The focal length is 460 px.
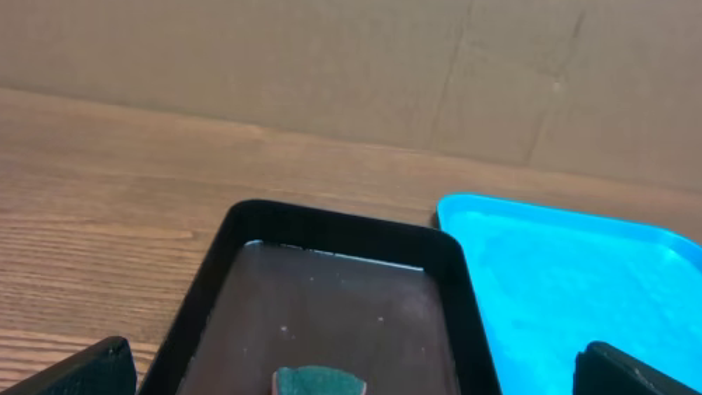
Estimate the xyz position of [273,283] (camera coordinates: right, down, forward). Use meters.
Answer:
(-0.058, 0.065, 0.346)

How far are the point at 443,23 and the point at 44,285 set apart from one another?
0.48m

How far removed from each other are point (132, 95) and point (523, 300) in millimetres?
517

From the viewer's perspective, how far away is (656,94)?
0.60 m

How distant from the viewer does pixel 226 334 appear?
0.30 m

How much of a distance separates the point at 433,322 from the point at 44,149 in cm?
41.9

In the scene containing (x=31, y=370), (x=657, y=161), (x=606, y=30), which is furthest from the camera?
(x=657, y=161)

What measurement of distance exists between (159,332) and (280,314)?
3.14 inches

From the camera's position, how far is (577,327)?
36.4cm

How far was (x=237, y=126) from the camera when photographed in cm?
58.8

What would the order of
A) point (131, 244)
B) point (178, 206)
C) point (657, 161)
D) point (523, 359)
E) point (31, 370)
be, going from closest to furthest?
point (31, 370), point (523, 359), point (131, 244), point (178, 206), point (657, 161)

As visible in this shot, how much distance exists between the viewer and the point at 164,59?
56.1 centimetres

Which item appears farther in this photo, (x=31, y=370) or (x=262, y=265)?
(x=262, y=265)

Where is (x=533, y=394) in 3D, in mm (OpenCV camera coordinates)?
(121, 131, 299)

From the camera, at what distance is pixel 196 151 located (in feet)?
1.68

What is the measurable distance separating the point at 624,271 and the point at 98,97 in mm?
641

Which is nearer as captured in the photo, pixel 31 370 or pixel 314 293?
pixel 31 370

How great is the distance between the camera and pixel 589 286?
16.32 inches

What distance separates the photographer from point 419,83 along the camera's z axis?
23.06 inches

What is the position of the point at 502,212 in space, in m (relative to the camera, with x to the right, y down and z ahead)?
(0.166, 0.016, 0.497)

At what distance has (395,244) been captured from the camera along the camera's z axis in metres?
0.38

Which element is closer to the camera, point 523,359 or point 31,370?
point 31,370

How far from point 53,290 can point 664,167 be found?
75.3cm
